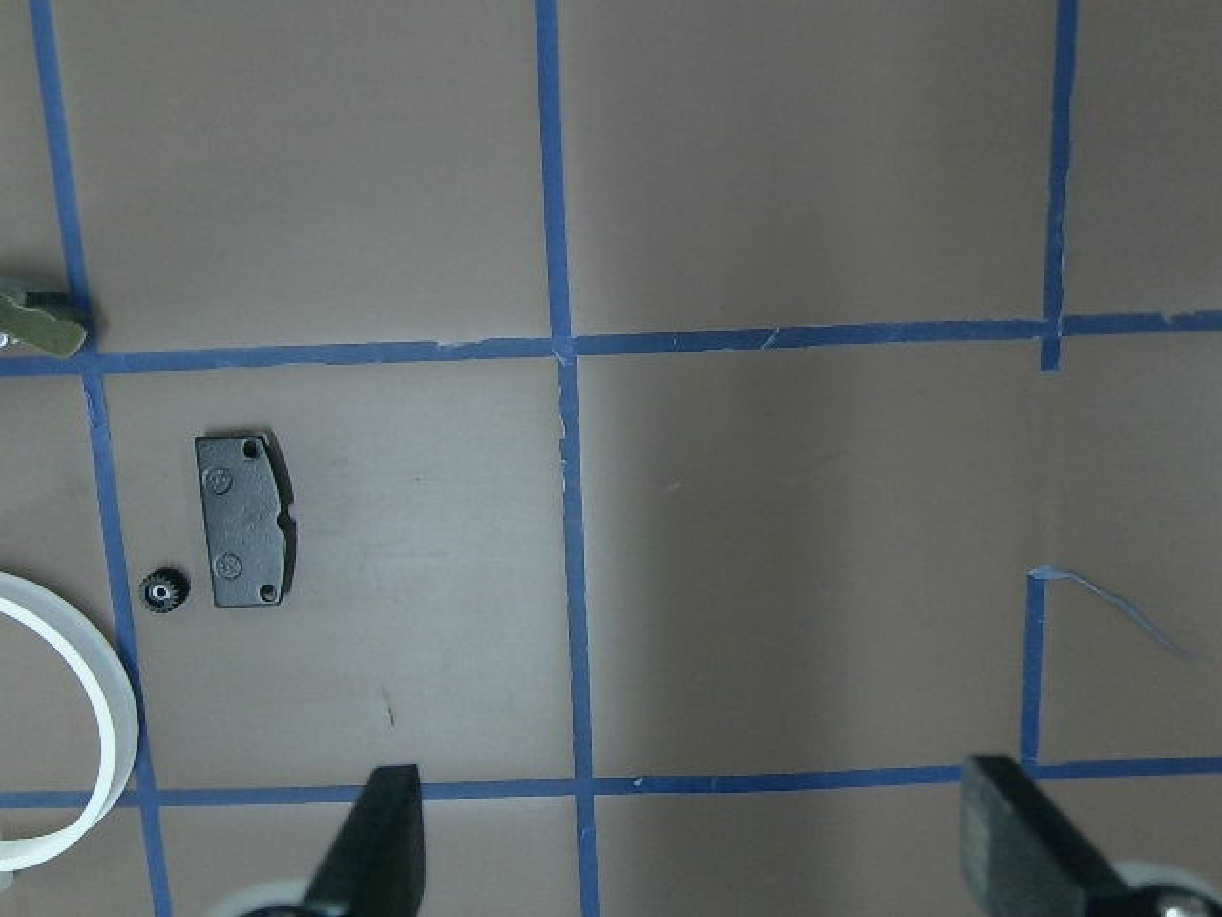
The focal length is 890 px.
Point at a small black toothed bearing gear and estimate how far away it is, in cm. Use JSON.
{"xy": [167, 587], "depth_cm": 45.6}
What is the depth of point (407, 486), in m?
0.455
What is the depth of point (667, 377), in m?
0.445
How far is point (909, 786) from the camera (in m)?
0.482
